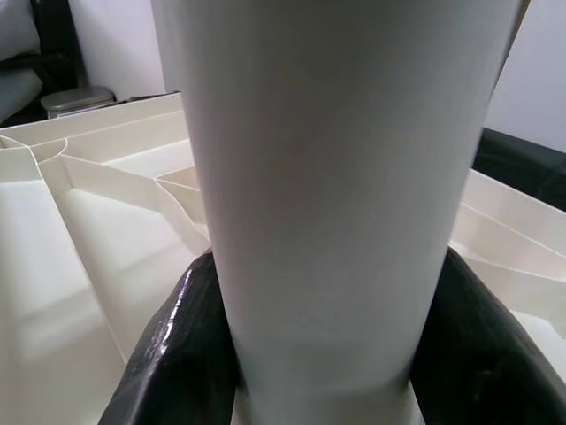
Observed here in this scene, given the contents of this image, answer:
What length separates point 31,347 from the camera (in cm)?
18.5

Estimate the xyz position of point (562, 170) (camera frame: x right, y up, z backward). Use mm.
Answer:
(270, 37, -345)

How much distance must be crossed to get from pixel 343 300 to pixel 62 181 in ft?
1.069

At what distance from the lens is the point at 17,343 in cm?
18.6

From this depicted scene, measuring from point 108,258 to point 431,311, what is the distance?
0.234 metres

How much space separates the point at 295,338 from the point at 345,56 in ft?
0.137

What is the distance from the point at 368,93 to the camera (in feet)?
0.153

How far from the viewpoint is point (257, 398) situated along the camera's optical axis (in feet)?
0.219

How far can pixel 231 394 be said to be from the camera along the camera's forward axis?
0.065 metres

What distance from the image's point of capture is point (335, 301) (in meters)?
0.053

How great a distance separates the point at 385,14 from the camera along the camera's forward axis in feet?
0.140

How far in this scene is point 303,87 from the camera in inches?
1.82

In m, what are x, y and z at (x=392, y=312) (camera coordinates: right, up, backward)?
(0.017, -0.016, -0.055)

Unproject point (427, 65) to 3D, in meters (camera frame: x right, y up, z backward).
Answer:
(0.019, 0.018, -0.046)

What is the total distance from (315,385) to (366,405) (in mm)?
11

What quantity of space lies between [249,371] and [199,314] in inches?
0.59

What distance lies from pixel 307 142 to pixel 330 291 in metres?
0.022

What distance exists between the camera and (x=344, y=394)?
0.061 metres
